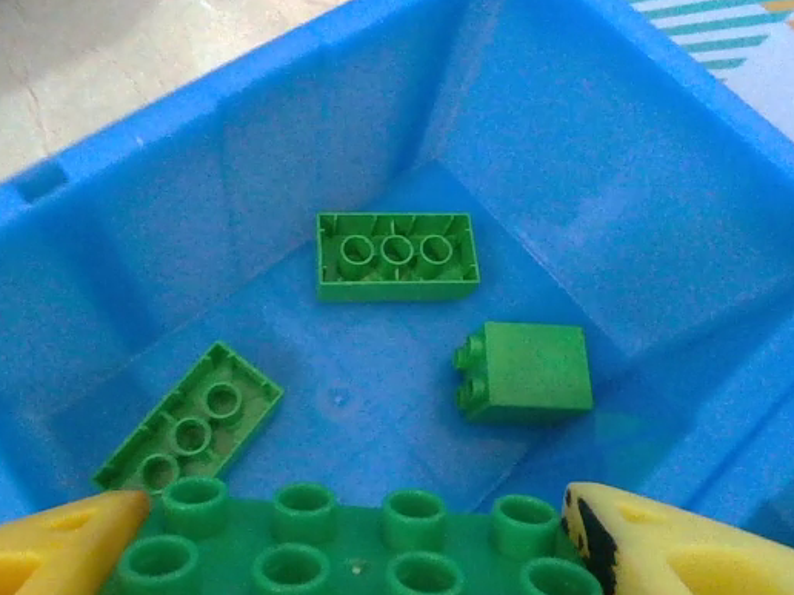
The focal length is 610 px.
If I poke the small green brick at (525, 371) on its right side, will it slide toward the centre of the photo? yes
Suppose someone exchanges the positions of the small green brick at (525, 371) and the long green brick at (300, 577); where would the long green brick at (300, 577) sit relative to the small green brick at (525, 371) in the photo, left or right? right
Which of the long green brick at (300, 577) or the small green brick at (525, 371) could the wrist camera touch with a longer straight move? the small green brick
